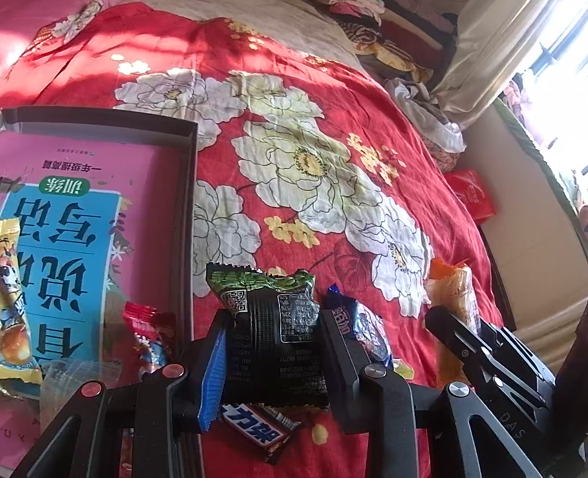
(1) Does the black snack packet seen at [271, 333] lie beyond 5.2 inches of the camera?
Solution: No.
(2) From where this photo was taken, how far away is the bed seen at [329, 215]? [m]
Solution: Maybe 0.280 meters.
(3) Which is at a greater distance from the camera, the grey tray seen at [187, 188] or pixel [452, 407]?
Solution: Looks like the grey tray seen at [187, 188].
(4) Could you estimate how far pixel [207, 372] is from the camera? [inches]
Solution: About 3.0 inches from the camera.
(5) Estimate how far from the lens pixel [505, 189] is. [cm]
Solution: About 126.2 centimeters.
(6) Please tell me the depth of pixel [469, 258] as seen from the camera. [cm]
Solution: Depth: 37.0 centimeters.
